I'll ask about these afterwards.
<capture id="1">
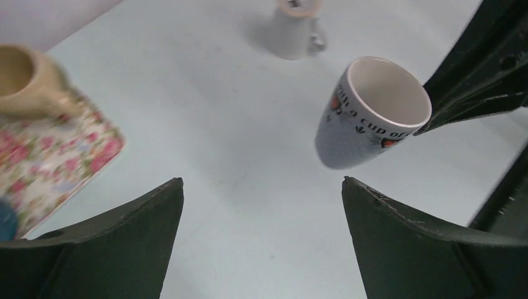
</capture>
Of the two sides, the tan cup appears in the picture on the left.
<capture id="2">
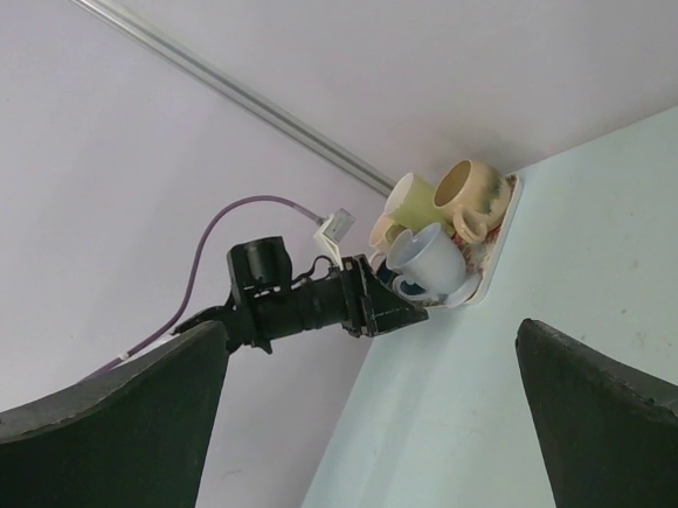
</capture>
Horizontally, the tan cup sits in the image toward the right.
